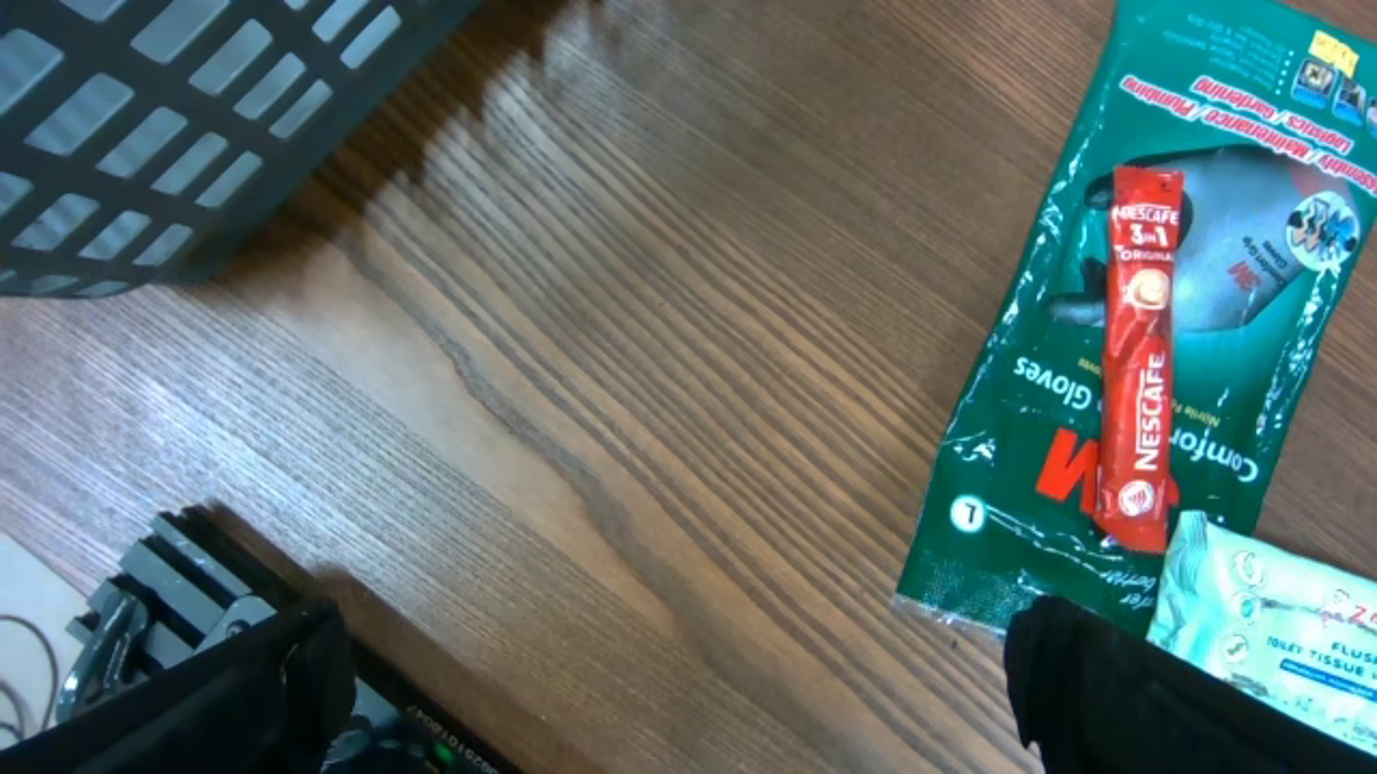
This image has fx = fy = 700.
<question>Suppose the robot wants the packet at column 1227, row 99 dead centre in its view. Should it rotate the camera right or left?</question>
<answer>Right</answer>
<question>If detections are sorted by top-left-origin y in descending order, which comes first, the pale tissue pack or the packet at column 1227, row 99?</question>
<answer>The pale tissue pack</answer>
